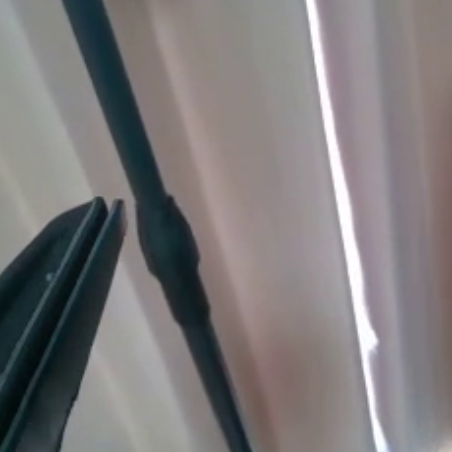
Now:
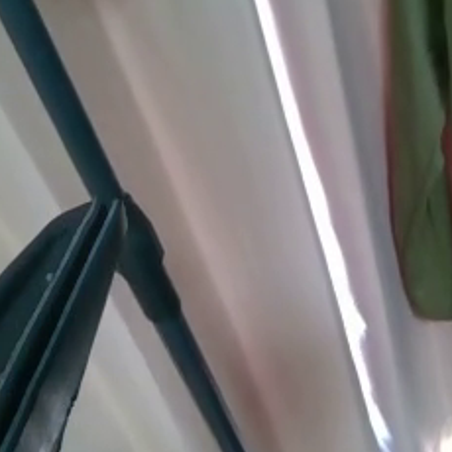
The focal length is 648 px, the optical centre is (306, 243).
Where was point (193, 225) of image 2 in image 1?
[218, 227]
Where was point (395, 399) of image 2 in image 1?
[399, 415]
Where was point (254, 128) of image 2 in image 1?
[290, 137]
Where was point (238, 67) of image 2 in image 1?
[281, 75]
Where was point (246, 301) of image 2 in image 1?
[263, 307]
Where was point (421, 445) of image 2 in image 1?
out of view
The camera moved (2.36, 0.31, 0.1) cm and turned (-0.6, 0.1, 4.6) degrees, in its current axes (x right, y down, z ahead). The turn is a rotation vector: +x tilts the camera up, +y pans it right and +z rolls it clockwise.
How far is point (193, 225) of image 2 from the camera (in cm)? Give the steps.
Match in image 1: (218, 227)
Lens distortion: small
Without the rotation = (218, 227) rotated by (0.6, -0.1, -4.6) degrees = (216, 227)
Shift in x = 216 - 193 = 23 px
Pixels from centre = 216 - 306 = -90 px
Depth = (focal length * move right - pixels from centre * move ahead) / shift = (648 * 2.36 - (-90) * 0.1) / 23 = (1529.28 - (-9)) / 23 = 1538.28 / 23 = 66.9 cm
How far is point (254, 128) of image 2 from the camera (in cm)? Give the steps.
Match in image 1: (290, 137)
Lens distortion: small
Without the rotation = (290, 137) rotated by (0.6, -0.1, -4.6) degrees = (280, 132)
Shift in x = 280 - 254 = 26 px
Pixels from centre = 280 - 306 = -26 px
Depth = (focal length * move right - pixels from centre * move ahead) / shift = (648 * 2.36 - (-26) * 0.1) / 26 = (1529.28 - (-2.6)) / 26 = 1531.88 / 26 = 58.9 cm
